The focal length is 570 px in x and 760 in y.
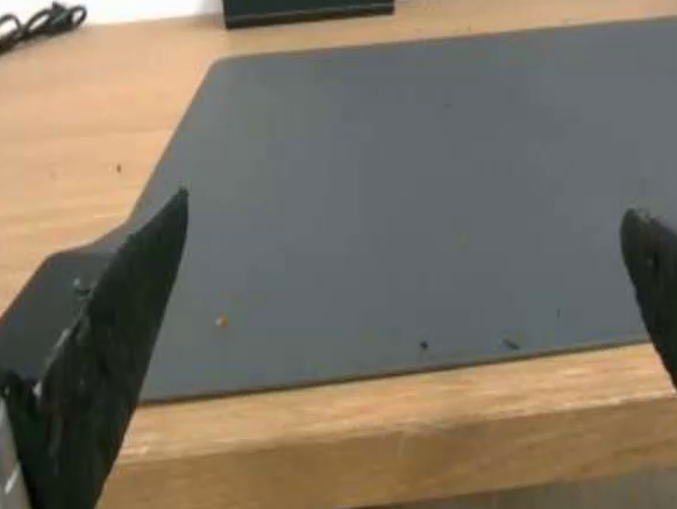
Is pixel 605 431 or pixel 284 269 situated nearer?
pixel 605 431

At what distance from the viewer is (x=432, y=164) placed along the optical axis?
0.304 metres

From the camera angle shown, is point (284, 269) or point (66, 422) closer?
point (66, 422)

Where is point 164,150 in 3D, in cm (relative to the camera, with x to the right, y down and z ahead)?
(-11.1, -5.0, 36.6)

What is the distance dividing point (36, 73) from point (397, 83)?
36.0 centimetres

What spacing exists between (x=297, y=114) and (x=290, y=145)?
45 millimetres

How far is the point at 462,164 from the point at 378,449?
0.508 ft

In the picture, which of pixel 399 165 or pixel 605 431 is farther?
pixel 399 165

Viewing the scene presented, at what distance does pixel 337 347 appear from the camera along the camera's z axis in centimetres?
20.0

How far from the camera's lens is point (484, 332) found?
7.80 inches

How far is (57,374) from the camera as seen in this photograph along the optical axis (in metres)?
0.083

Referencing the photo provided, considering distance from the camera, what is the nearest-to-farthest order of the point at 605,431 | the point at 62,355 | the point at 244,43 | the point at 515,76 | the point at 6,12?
the point at 62,355
the point at 605,431
the point at 515,76
the point at 244,43
the point at 6,12

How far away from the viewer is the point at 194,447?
181 mm

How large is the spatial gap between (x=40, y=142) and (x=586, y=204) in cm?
35.5

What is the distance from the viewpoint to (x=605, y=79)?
390 mm

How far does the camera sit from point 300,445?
0.590 ft

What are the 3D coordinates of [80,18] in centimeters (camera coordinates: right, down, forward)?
(-33.3, -23.0, 73.4)

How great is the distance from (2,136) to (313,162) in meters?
0.248

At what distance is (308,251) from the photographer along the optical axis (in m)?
0.250

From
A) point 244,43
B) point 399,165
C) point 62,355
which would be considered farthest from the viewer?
point 244,43

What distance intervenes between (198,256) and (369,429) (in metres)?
0.113

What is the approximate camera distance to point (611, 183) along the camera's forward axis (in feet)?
0.883

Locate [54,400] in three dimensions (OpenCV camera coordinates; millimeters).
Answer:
(-40, 15, 82)
